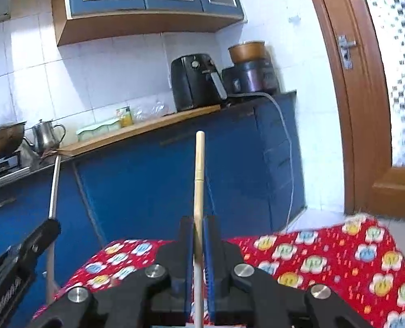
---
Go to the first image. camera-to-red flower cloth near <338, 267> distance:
30 centimeters
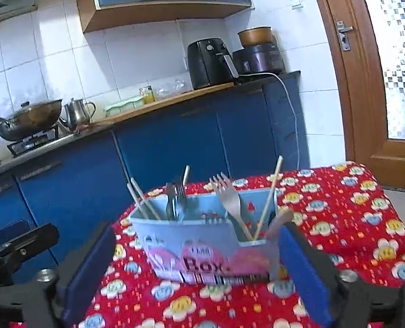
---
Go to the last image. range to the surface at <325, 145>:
156 centimeters
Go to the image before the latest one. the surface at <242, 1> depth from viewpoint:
138 centimeters
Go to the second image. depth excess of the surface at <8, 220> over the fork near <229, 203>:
30 centimeters
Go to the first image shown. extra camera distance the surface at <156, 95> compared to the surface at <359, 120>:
25 centimeters
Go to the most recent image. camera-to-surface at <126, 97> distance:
135 centimeters
